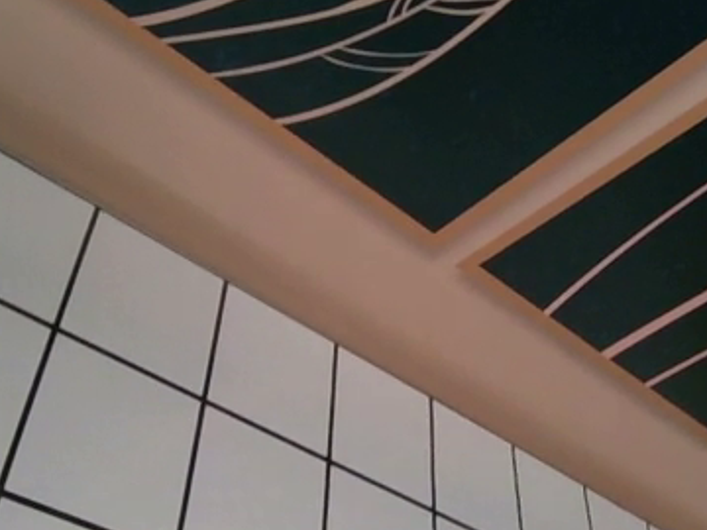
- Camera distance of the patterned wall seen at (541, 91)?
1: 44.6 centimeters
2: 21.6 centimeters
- 1
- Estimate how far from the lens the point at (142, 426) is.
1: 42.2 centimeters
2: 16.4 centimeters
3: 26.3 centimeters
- 1
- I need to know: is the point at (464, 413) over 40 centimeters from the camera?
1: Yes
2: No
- 1
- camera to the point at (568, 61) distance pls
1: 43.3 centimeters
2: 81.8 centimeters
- 1
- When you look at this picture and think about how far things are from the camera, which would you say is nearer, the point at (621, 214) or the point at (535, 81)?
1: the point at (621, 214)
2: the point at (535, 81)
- 2
